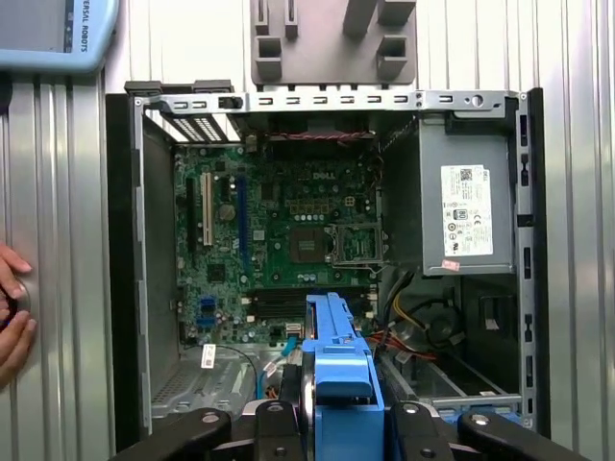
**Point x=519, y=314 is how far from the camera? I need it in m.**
That's 0.317 metres.

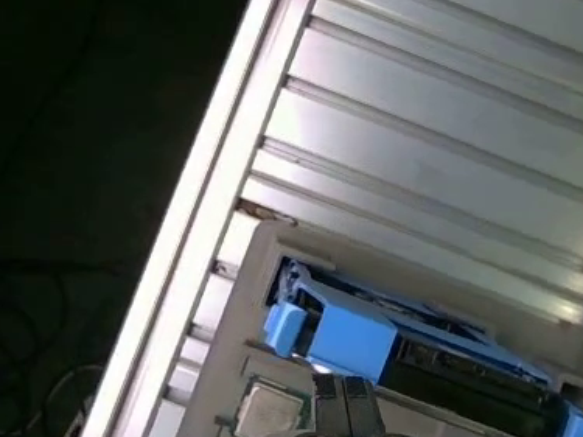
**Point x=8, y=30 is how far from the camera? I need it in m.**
That's 1.159 metres.

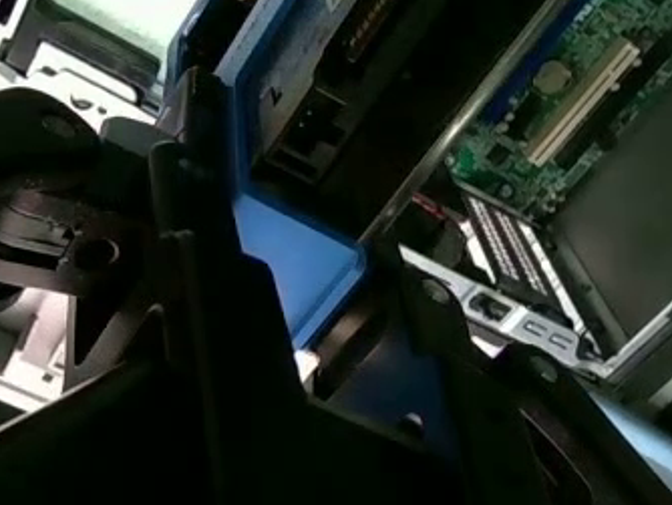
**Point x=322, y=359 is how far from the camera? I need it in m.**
That's 0.134 metres.

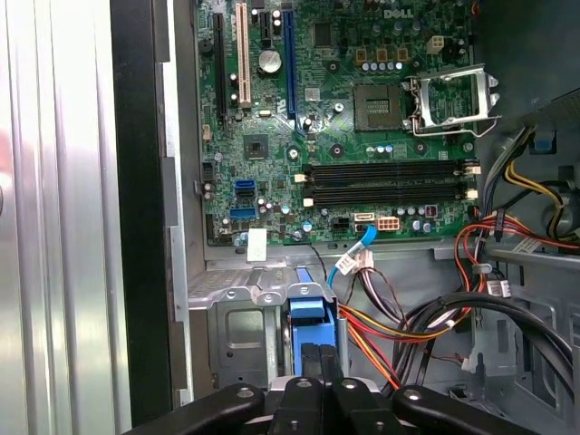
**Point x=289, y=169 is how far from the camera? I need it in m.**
That's 0.317 metres.

